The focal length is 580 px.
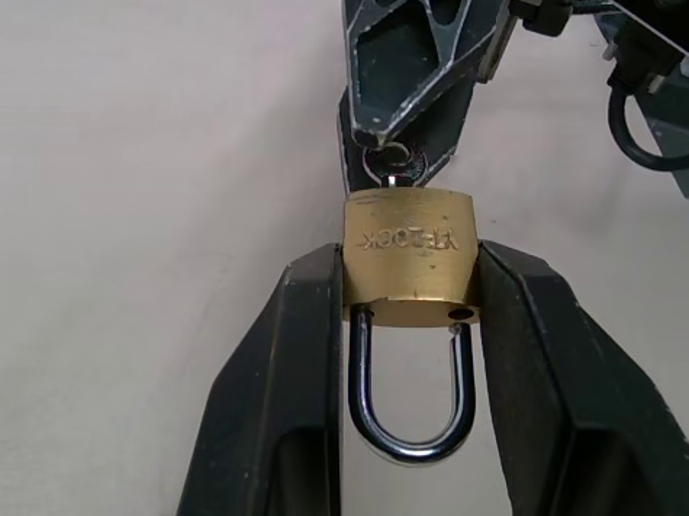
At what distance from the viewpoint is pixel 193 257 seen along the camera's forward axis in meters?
0.216

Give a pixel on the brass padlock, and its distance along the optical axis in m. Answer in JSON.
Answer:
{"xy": [411, 257], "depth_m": 0.090}

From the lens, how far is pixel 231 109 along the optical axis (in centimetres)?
26.2

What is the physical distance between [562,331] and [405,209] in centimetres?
3.3

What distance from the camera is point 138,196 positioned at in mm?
229

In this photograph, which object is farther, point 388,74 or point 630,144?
point 630,144

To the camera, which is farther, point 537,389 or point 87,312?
point 87,312

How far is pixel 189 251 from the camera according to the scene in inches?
8.55

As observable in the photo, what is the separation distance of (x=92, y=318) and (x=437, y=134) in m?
0.145

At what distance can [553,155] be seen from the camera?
0.268 meters

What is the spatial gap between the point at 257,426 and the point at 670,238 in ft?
0.793

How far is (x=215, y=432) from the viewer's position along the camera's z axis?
2.48 inches

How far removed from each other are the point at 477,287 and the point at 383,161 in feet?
0.094

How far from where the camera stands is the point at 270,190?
0.780ft

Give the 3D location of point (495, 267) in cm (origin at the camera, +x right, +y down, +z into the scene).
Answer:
(2.3, 0.1, 8.7)

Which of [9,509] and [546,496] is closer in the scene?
[546,496]

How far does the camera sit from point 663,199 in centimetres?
25.9

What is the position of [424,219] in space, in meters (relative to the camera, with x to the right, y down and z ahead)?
(0.013, -0.006, 0.092)
